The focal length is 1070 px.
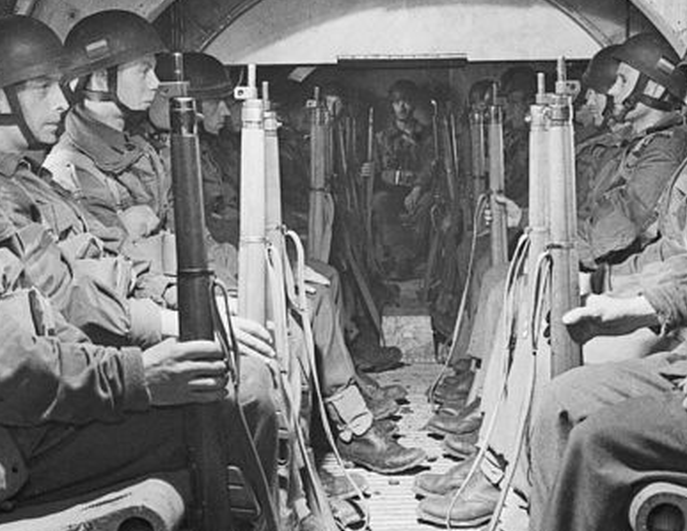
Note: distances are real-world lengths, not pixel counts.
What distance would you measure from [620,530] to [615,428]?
269mm

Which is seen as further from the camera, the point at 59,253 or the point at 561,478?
the point at 59,253

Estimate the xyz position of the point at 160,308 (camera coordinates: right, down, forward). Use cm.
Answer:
(-70, 16, 416)

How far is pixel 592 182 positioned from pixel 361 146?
6.54ft

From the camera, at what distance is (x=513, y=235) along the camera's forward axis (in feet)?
23.5

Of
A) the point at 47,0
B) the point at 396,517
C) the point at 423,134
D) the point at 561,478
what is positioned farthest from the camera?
the point at 423,134

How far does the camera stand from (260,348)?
338 centimetres

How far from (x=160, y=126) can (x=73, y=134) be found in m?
1.26

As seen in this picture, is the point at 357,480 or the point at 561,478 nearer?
the point at 561,478

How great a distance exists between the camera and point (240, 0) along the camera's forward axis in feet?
22.4

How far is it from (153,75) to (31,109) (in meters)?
1.17

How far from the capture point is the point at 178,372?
9.44 feet

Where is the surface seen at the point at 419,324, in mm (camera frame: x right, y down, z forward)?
(589, 448, 8223)

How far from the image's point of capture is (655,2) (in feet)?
19.5

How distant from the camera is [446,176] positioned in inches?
334

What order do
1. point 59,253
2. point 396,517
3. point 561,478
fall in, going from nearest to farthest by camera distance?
point 561,478, point 59,253, point 396,517

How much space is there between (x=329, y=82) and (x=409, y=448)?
12.2ft

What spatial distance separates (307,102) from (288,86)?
2.53 feet

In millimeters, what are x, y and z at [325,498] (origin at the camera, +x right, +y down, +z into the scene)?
(-70, 948, 4425)

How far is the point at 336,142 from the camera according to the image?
830 cm

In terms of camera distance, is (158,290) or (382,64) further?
(382,64)

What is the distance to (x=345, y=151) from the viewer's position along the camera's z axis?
8295 millimetres

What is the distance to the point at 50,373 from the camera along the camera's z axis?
2781 mm
